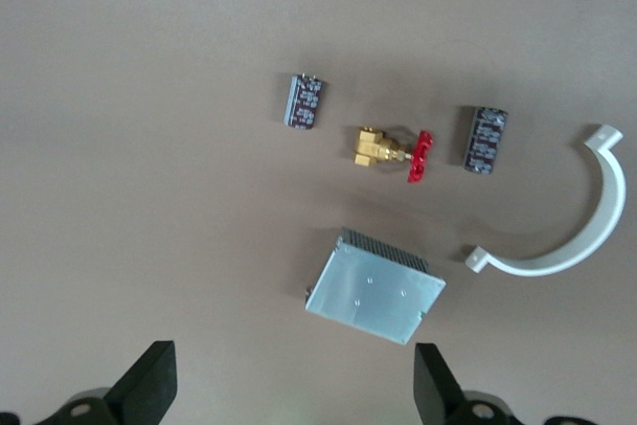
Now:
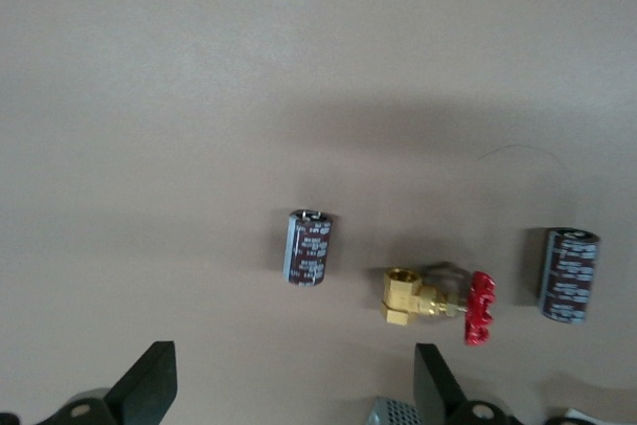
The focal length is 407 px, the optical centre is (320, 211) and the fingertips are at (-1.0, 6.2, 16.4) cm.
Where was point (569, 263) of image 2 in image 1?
[485, 128]
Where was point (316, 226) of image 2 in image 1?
[311, 83]
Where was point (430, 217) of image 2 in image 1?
[393, 89]
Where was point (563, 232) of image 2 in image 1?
[484, 108]
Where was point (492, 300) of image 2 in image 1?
[429, 150]
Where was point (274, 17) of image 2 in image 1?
out of view
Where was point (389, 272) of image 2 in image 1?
[360, 127]
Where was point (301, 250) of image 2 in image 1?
[299, 100]
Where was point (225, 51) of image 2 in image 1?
out of view
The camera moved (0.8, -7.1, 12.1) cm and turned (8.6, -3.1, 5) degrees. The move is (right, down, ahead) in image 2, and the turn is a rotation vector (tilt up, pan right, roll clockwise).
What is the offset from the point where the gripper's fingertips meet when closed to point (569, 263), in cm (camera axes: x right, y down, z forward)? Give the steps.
Same point in image 1: (485, 128)
Lens distortion: small
Without the rotation = (485, 128) rotated by (-8.6, 3.1, -5) degrees = (502, 174)
Parallax in y = 174 - 263 = -89 px
Pixels from centre = 174 - 211 = -37 px
Depth = (focal length × move down - pixels from centre × move ahead) / parallax = (407 × (-7.1) - (-37) × 12.1) / (-89) = (-2889.7 - (-447.7)) / (-89) = -2442 / (-89) = 27.4 cm
Right of the camera ≈ 17.0 cm
Down from the camera ≈ 3.5 cm
From the fingertips = (right, down, depth) - fingertips = (17.0, 3.5, 27.4) - (-1.0, 6.2, 16.4) = (18.0, -2.7, 11.0) cm
Between the fingers? no
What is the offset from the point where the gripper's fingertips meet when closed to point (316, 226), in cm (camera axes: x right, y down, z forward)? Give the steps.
Same point in image 1: (311, 83)
Lens distortion: small
Without the rotation = (311, 83) rotated by (-8.6, 3.1, -5) degrees = (325, 148)
Parallax in y = 148 - 226 = -78 px
Pixels from centre = 148 - 211 = -63 px
Depth = (focal length × move down - pixels from centre × move ahead) / parallax = (407 × (-7.1) - (-63) × 12.1) / (-78) = (-2889.7 - (-762.3)) / (-78) = -2127.4 / (-78) = 27.3 cm
Right of the camera = (x - centre x) × depth / focal length = (316 - 320) × 27.3 / 407 = -0.3 cm
Down from the camera = (y - centre y) × depth / focal length = (226 - 211) × 27.3 / 407 = 1.0 cm
From the fingertips = (right, down, depth) - fingertips = (-0.3, 1.0, 27.3) - (-1.0, 6.2, 16.4) = (0.7, -5.2, 10.9) cm
Between the fingers? no
